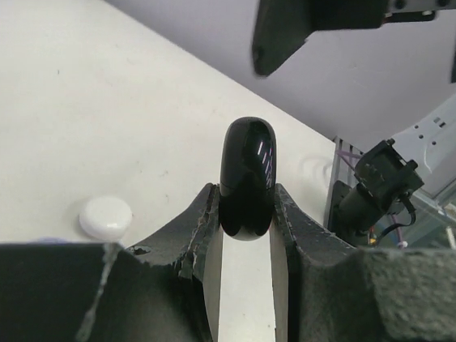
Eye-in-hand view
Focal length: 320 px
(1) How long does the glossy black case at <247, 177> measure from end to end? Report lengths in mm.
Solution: Approx. 46mm
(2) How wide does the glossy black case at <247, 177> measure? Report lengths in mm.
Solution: Approx. 20mm
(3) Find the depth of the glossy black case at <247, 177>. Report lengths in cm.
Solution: Approx. 11cm
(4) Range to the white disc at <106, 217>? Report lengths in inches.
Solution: Approx. 12in
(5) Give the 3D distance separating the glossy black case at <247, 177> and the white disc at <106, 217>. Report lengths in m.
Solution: Approx. 0.25m
